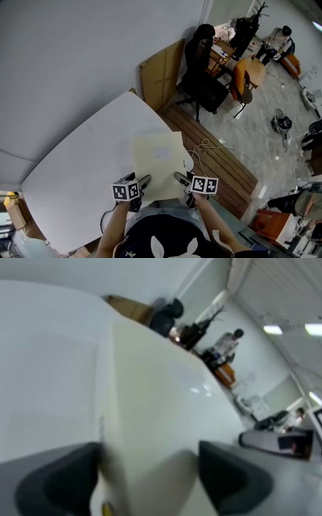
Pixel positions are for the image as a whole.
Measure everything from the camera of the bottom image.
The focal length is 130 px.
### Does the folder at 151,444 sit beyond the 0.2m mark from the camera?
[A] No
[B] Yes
A

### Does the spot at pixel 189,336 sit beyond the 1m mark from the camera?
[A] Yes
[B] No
A

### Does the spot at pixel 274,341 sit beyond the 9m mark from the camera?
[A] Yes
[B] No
B

